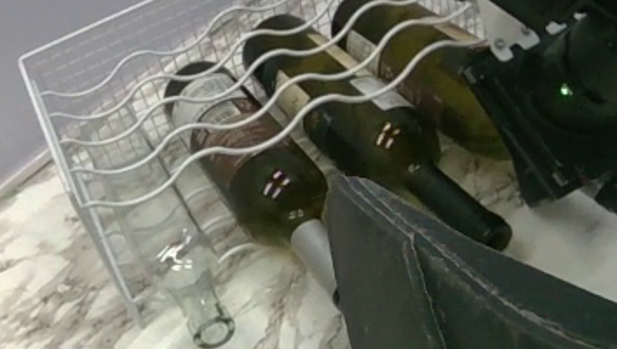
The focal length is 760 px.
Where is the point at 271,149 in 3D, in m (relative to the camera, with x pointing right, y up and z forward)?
(-0.030, 0.019, 0.573)

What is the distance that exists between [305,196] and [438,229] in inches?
17.24

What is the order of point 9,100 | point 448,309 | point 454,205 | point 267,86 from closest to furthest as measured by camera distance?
point 448,309 → point 454,205 → point 267,86 → point 9,100

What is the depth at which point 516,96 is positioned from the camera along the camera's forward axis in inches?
19.24

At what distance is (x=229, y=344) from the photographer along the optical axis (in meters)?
0.548

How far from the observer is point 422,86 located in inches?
23.43

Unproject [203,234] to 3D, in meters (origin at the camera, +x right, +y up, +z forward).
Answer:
(-0.084, -0.047, 0.595)

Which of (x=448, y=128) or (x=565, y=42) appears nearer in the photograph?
(x=565, y=42)

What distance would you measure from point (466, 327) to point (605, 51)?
34.3 cm

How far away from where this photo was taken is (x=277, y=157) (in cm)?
57.0

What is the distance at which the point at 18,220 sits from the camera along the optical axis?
2.244 feet

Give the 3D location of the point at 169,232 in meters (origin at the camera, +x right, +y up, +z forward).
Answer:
(-0.111, -0.047, 0.600)

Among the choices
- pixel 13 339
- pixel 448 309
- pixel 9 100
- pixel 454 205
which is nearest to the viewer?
pixel 448 309

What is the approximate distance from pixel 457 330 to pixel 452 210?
44.1 centimetres

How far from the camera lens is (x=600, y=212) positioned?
0.584 meters

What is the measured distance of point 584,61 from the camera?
423 mm

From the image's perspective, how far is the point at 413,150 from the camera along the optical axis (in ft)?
1.878

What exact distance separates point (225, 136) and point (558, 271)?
247 mm

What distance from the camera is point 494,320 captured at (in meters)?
0.091

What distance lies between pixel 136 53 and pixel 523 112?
1.473 feet

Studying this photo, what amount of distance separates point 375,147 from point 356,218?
43.7 centimetres

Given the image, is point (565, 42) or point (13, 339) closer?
point (565, 42)

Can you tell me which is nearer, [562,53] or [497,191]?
[562,53]
